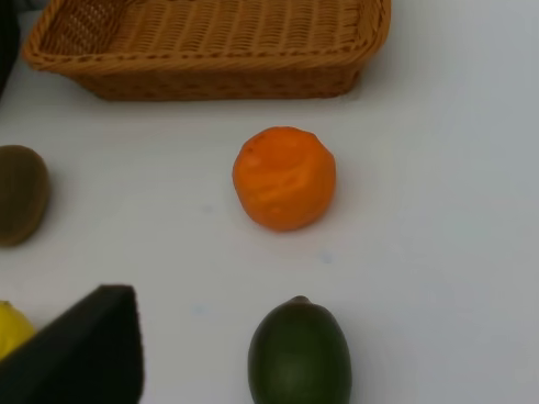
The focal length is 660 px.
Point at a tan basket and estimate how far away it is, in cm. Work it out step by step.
Pixel: (206, 80)
Edges: (33, 27), (390, 8)
Span in pixels = √((390 − 33)² + (27 − 8)²) = 358 px
True span ≈ 29.2 cm
Distance from the camera = focal length × true span / span in pixels = 660 × 29.2 / 358 = 53.8 cm
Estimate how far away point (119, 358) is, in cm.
11.0
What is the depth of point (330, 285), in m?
0.431
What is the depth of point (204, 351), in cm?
40.8
